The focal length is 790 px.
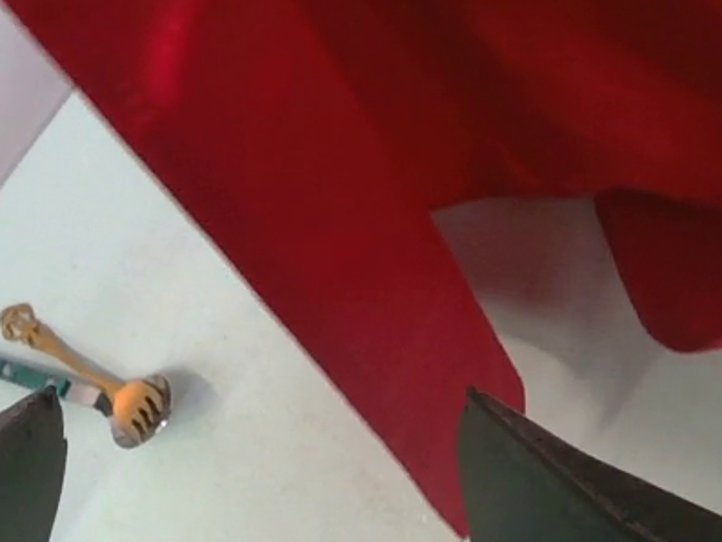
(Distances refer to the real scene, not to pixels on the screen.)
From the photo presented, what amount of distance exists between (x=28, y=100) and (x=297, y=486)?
450 mm

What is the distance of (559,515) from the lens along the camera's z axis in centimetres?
10.0

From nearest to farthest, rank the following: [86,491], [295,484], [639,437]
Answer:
[639,437], [295,484], [86,491]

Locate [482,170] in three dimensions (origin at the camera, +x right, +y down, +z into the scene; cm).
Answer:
(5.1, -4.3, 35.3)

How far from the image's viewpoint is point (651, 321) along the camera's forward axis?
312 mm

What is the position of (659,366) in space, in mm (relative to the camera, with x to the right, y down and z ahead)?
(111, 36, 307)

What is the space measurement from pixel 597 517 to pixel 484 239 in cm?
28.1

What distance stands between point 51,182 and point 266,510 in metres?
0.315

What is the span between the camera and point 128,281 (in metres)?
0.461

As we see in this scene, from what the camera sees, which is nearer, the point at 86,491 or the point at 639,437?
the point at 639,437

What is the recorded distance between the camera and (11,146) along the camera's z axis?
630 mm

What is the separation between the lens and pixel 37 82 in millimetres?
640

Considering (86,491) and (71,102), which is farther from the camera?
(71,102)

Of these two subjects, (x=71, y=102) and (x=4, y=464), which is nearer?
(x=4, y=464)

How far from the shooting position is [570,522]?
0.316ft

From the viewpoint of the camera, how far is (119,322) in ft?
1.470

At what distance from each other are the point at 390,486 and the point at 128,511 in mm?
144

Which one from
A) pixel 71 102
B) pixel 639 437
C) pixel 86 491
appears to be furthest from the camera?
pixel 71 102

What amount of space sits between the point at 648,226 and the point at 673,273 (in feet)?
0.077

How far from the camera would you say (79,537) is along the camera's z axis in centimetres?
38.9

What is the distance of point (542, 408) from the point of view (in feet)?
1.046

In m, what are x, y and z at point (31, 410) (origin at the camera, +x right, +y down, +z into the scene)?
(-0.055, 0.023, 0.125)

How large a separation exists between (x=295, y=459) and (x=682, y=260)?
180 mm
